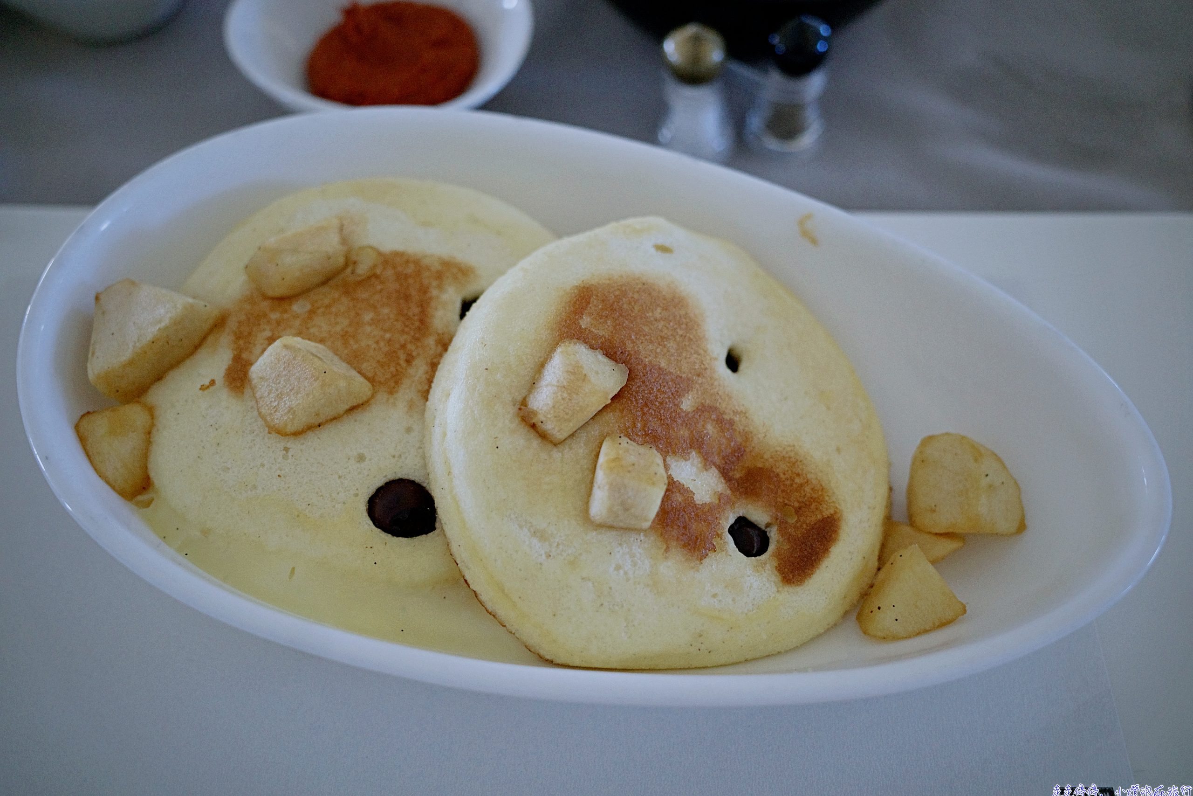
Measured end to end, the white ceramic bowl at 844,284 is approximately 11.4in.
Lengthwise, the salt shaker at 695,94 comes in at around 1.8in.
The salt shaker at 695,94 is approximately 0.8in in width.
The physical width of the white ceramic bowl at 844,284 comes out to 5.4in.
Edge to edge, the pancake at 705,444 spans 4.3in.
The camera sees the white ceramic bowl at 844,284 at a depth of 11.8in.
